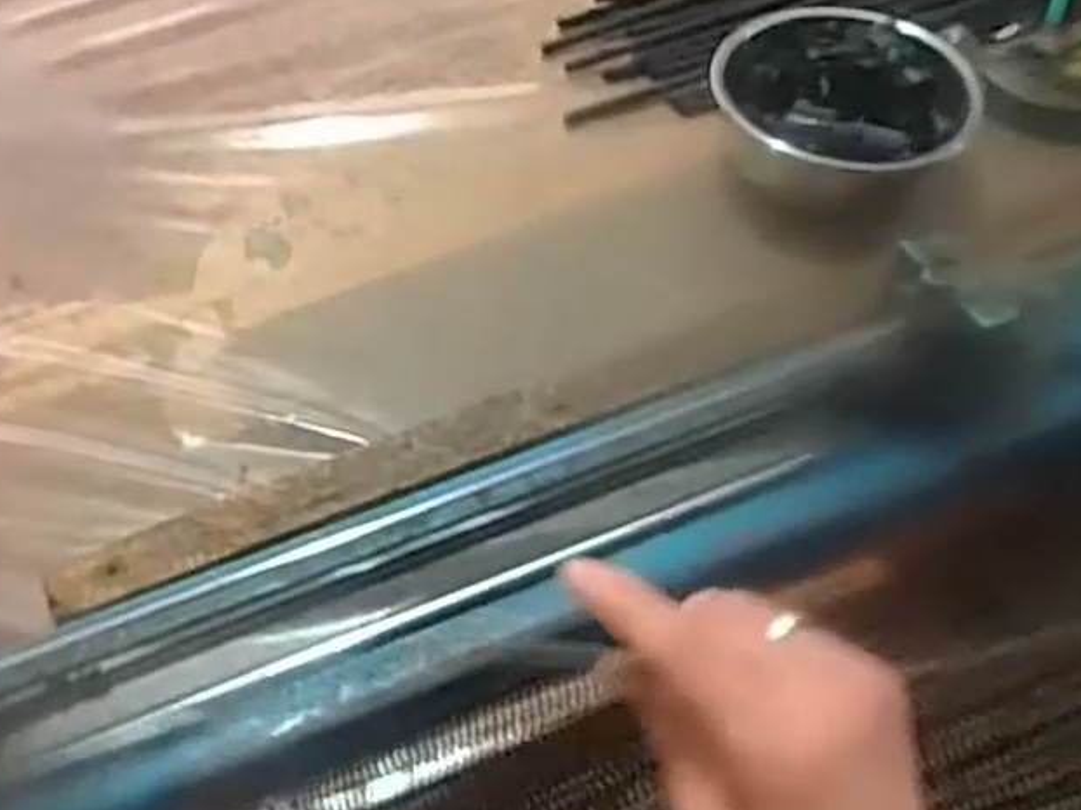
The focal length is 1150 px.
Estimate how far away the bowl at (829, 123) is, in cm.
69.1
